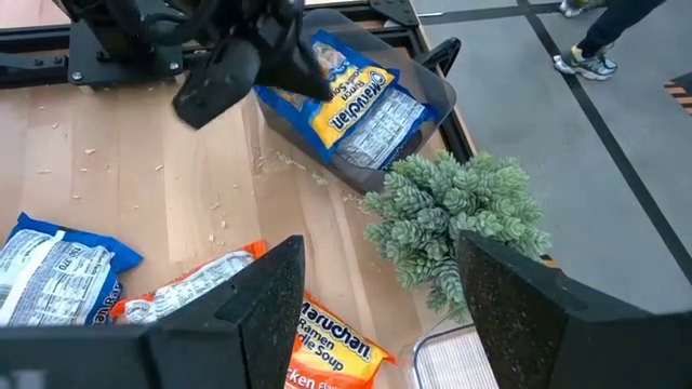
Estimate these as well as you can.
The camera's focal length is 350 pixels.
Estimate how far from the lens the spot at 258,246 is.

36.4 centimeters.

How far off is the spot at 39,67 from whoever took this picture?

39.5 centimeters.

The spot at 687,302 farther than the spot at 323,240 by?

94.3 centimeters.

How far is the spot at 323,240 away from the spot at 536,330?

32.0 centimeters.

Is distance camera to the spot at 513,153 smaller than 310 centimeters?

Yes.

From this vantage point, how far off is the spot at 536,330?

6.8 centimeters.

